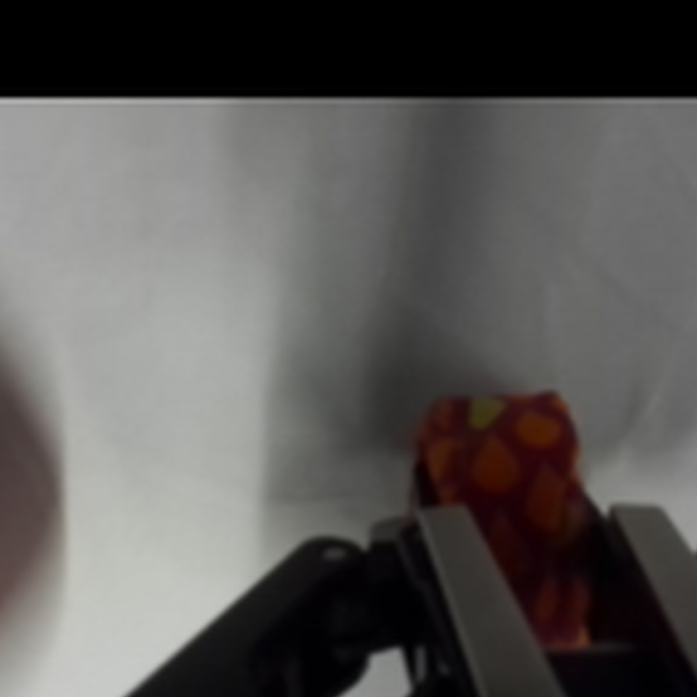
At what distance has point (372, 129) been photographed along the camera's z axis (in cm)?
14.7

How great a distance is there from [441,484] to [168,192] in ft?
0.316

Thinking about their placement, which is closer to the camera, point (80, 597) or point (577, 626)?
point (577, 626)

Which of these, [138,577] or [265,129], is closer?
[265,129]

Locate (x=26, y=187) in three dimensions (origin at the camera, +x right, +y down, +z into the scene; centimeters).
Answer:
(-7.8, -3.8, 15.2)

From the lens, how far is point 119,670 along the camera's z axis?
6.89 inches

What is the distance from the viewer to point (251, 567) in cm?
16.8

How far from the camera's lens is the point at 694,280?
15.0 centimetres

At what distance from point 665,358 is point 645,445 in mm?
25

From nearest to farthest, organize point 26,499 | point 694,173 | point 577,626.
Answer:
point 577,626, point 694,173, point 26,499

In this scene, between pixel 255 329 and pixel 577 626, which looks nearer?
pixel 577 626

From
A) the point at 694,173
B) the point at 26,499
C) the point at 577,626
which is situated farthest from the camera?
the point at 26,499

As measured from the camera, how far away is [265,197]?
150 millimetres

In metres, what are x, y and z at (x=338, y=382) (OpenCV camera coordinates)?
(-0.002, 0.009, 0.157)

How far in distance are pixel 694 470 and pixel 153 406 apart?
15.1 cm

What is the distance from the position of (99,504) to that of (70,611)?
0.037 meters

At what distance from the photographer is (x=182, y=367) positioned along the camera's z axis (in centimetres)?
15.8

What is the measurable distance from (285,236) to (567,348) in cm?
7.9

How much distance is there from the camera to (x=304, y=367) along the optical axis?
0.516 ft

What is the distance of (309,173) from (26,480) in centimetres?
11.4

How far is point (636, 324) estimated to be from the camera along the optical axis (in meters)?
0.152

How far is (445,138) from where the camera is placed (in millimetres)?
147

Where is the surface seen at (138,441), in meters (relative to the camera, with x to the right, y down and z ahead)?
(-0.057, 0.026, 0.162)
